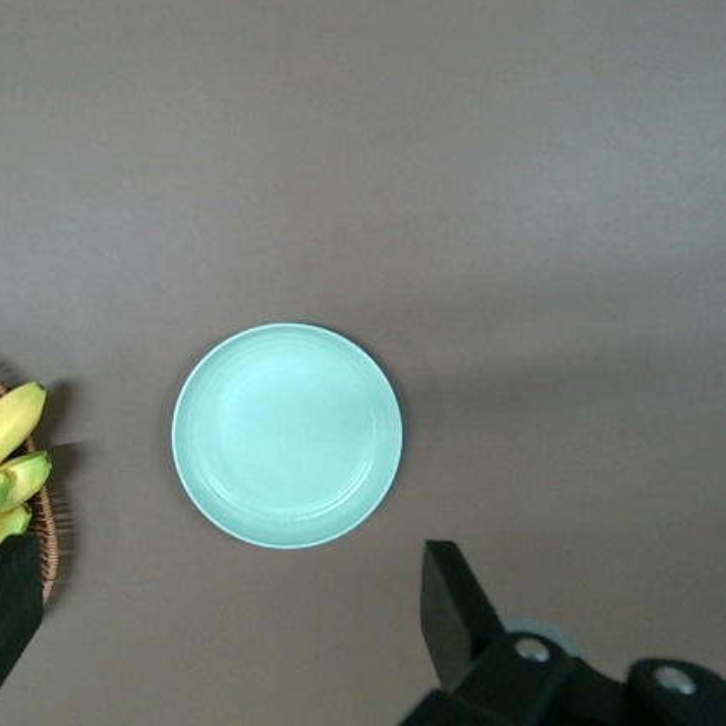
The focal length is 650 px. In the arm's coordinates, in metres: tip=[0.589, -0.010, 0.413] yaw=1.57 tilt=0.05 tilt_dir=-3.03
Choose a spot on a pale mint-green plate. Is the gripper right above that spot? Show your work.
Pale mint-green plate: pixel (289, 418)
Where the gripper would land: (266, 385)
Gap right in the picture ≈ 0.020 m
Gap up in the picture ≈ -0.031 m
Picture right, in the arm's axes = (cos(yaw), sin(yaw)) = (cos(1.57), sin(1.57)) = (0.001, 1.000)
Picture up, in the arm's axes = (-sin(yaw), cos(yaw)) = (-1.000, 0.001)
Move = gap right * picture right + gap up * picture up = 0.020 * (0.001, 1.000) + (-0.031) * (-1.000, 0.001) = (0.031, 0.020) m
New position = tip + move = (0.589, -0.010) + (0.031, 0.020) = (0.620, 0.010) m
Length of the move = sqrt(0.031^2 + 0.020^2) = 0.037 m
Lined up (within 0.02 m)? 0.037 >= 0.02, so no
